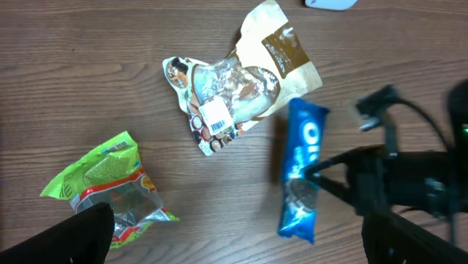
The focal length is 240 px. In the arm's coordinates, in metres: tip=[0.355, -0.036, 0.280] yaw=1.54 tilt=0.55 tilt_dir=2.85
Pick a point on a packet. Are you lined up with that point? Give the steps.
Packet: at (308, 114)
Where the gripper would land: (205, 166)
Gap right in the picture ~ 0.134 m
Gap up in the picture ~ 0.076 m
Picture right, in the arm's axes = (cos(yaw), sin(yaw)) = (cos(1.54), sin(1.54)) = (0.031, 1.000)
Picture up, in the arm's axes = (-sin(yaw), cos(yaw)) = (-1.000, 0.031)
Move = gap right * picture right + gap up * picture up = 0.134 * (0.031, 1.000) + 0.076 * (-1.000, 0.031) = (-0.072, 0.136) m
Goal = tip + move = (0.355, -0.036) + (-0.072, 0.136) = (0.283, 0.100) m
Length of the move = sqrt((-0.072)**2 + 0.136**2) = 0.154 m
Lined up (within 0.02 m)? 0.154 >= 0.02, so no
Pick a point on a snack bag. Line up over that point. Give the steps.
Snack bag: at (231, 91)
Where the gripper would land: (205, 166)
Gap right in the picture ~ 0.032 m
Gap up in the picture ~ 0.111 m
Picture right, in the arm's axes = (cos(yaw), sin(yaw)) = (cos(1.54), sin(1.54)) = (0.031, 1.000)
Picture up, in the arm's axes = (-sin(yaw), cos(yaw)) = (-1.000, 0.031)
Move = gap right * picture right + gap up * picture up = 0.032 * (0.031, 1.000) + 0.111 * (-1.000, 0.031) = (-0.110, 0.035) m
Goal = tip + move = (0.355, -0.036) + (-0.110, 0.035) = (0.245, -0.001) m
Length of the move = sqrt((-0.110)**2 + 0.035**2) = 0.115 m
Already lined up (within 0.02 m)? 0.115 >= 0.02, so no
